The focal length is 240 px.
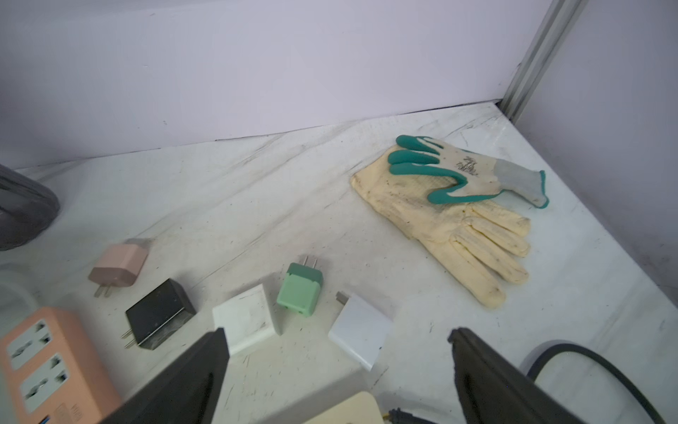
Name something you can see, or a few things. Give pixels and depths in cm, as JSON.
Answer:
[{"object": "green-coated glove", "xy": [469, 172], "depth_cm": 37.5}, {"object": "bench", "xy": [257, 205], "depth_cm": 37.6}]

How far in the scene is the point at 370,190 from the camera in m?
0.370

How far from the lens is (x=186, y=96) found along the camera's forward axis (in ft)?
1.301

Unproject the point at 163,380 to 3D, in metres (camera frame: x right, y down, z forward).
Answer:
(-0.050, 0.047, 0.069)

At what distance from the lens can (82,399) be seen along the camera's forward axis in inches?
8.62

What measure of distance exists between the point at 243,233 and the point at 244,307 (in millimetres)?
116

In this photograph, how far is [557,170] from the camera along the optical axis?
43.2 centimetres

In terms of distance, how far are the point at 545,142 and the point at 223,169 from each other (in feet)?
1.966

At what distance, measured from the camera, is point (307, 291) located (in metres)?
0.271

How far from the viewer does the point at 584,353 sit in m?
0.243

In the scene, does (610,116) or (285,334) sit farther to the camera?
(610,116)

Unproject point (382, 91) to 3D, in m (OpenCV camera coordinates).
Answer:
(0.089, -0.203, 0.448)

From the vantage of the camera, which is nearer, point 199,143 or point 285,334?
point 285,334

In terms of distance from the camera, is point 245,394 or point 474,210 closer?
point 245,394

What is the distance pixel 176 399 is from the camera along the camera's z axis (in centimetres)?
7.0

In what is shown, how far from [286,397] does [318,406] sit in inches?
1.30

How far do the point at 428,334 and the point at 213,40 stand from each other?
1.515ft

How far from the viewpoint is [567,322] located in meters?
0.264
